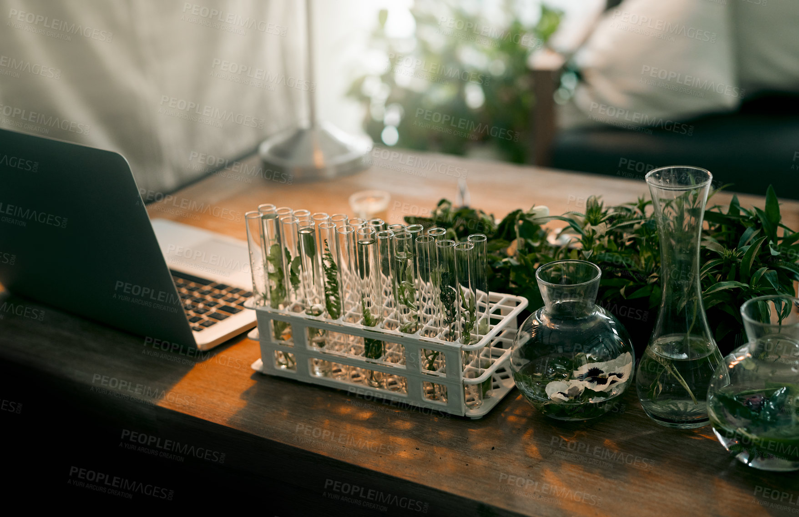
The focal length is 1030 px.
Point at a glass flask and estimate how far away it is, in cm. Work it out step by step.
Pixel: (680, 307)
Endpoints: (676, 427), (680, 165)
Span in pixels = √((680 - 676)² + (427 - 165)²) = 262 px
Actual span ≈ 22.5 cm
Distance from the camera = focal length × actual span / span in pixels = 1030 × 22.5 / 262 = 88.5 cm
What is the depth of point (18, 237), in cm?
113.7
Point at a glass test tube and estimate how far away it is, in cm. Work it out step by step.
Pixel: (467, 320)
Endpoints: (462, 242), (474, 407)
Span in pixels = √((474 - 462)² + (407 - 242)²) = 165 px
Actual span ≈ 14.7 cm
Distance from the camera = focal length × actual span / span in pixels = 1030 × 14.7 / 165 = 91.8 cm
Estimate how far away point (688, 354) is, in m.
0.885
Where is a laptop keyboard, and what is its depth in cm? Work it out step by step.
Pixel: (208, 299)
Endpoints: (177, 292), (245, 309)
Span in pixels = √((245 - 177)² + (309 - 292)²) = 70 px
Actual span ≈ 8.1 cm
Distance from the camera = focal length × actual span / span in pixels = 1030 × 8.1 / 70 = 119.2 cm
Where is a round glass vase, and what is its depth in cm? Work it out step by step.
Pixel: (571, 347)
Endpoints: (566, 260), (576, 419)
Span in pixels = √((576 - 566)² + (419 - 260)²) = 159 px
Actual span ≈ 13.8 cm
Distance from the camera = focal length × actual span / span in pixels = 1030 × 13.8 / 159 = 89.4 cm
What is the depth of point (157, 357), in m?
1.079
